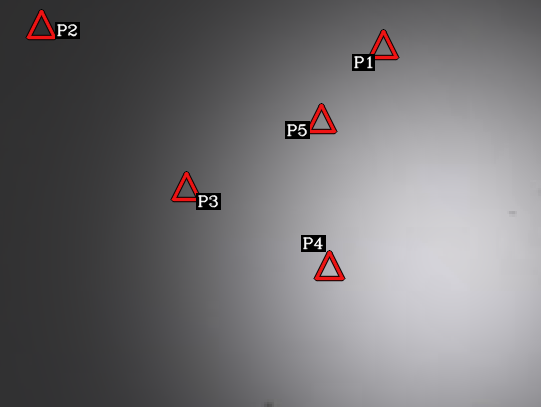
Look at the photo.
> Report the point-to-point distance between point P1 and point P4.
approx. 145mm
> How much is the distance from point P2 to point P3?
approx. 154mm
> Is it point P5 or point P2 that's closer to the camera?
point P5
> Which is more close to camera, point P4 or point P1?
point P4
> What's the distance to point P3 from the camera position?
approx. 443mm
